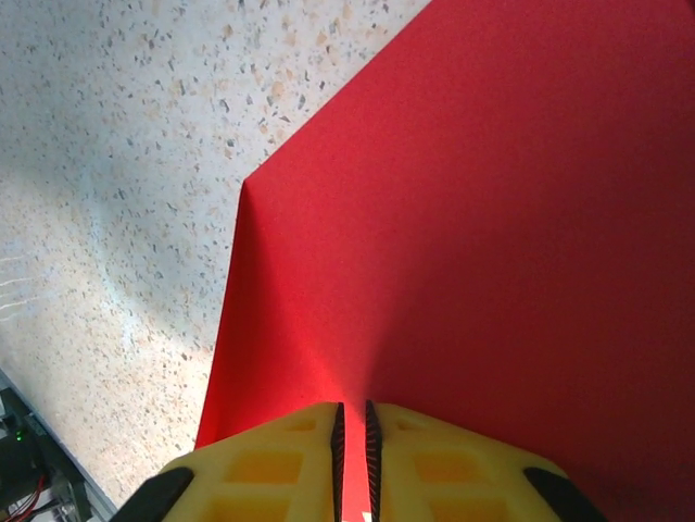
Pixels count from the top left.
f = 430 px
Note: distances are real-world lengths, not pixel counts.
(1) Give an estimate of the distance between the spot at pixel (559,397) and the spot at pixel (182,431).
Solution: I'd say 0.187 m.
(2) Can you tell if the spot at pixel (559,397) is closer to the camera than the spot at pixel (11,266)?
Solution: Yes.
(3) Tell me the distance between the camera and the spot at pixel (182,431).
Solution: It's 0.206 m away.
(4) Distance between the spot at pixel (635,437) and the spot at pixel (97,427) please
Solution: approx 0.339 m
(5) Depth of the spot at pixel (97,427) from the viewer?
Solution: It's roughly 0.302 m from the lens.
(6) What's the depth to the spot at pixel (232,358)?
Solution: 0.148 m, roughly.
